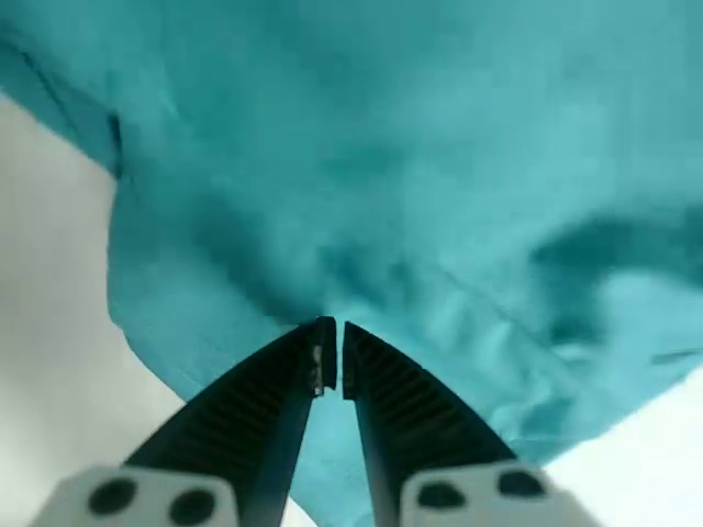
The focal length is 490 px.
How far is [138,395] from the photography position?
6.05 inches

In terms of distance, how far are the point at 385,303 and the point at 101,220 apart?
0.252 feet

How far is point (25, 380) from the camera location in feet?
0.500

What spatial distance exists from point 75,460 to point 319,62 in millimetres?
152

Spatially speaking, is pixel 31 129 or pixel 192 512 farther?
pixel 31 129

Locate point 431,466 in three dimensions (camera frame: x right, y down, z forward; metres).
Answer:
(0.011, 0.033, 0.082)

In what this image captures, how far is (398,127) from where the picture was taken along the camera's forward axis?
11.8cm

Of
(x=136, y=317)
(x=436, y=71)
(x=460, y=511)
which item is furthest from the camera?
(x=136, y=317)

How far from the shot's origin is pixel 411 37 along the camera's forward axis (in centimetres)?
10.9

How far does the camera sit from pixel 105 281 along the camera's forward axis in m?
0.136

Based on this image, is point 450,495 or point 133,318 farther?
point 133,318

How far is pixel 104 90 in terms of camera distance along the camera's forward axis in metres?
0.113

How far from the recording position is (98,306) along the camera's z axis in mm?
139

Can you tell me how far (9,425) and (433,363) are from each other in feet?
0.458

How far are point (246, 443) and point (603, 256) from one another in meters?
0.099

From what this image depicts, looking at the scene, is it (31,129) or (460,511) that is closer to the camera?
(460,511)

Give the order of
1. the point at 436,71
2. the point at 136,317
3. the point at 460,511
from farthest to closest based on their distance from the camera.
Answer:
the point at 136,317 > the point at 436,71 > the point at 460,511

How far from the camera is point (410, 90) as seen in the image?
11.5 centimetres

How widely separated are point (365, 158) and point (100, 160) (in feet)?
0.210

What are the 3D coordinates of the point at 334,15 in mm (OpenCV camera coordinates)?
(-6, -53, 107)

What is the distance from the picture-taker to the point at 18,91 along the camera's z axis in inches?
4.51

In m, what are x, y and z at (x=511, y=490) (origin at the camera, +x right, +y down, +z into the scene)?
(0.022, 0.033, 0.073)
